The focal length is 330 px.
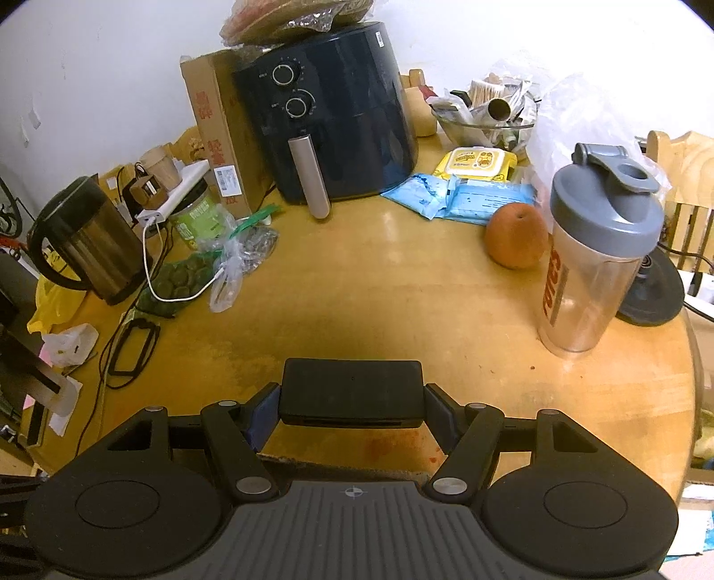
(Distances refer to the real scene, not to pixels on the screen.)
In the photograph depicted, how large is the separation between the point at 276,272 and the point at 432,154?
38.6 cm

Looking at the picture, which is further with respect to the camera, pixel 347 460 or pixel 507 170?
pixel 507 170

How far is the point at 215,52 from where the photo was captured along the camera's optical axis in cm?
37.7

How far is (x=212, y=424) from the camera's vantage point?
8.1 cm

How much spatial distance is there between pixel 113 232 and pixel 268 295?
0.400 m

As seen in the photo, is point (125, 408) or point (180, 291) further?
point (180, 291)

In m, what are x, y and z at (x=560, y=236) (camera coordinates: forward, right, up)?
(0.207, 0.152, 0.054)

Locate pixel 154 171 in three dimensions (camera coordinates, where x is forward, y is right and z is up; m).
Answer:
(0.447, -0.328, 0.229)

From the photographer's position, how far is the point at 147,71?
2.297 feet

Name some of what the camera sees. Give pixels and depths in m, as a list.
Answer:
- flat black box (353, 393): 0.137 m

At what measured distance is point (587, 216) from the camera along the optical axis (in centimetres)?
16.6

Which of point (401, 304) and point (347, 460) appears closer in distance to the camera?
point (347, 460)

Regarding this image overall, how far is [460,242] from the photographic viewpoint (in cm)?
42.7

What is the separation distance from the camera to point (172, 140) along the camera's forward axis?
88.5cm

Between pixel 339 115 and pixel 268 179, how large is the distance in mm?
275

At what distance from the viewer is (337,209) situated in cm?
55.3

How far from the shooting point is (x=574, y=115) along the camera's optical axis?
0.305 meters

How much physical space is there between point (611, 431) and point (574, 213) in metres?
0.206
